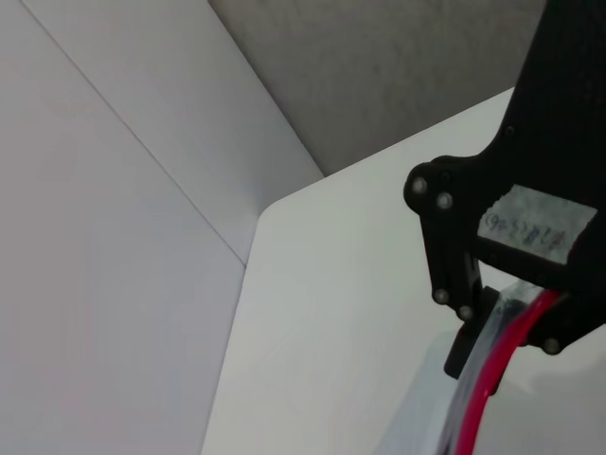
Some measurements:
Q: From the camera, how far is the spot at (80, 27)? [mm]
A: From the viewpoint of this photo, the spot at (80, 27) is 518mm away.
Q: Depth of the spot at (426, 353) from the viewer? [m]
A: The distance from the camera to the spot at (426, 353) is 0.395m.
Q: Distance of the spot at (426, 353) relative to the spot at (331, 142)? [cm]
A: The actual distance between the spot at (331, 142) and the spot at (426, 353) is close to 59.9cm.
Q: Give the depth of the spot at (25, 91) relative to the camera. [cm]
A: From the lens, the spot at (25, 91) is about 43.9cm away.
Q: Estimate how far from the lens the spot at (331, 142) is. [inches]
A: Seen from the camera, the spot at (331, 142) lies at a depth of 37.3in.
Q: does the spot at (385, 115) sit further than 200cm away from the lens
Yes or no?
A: No.
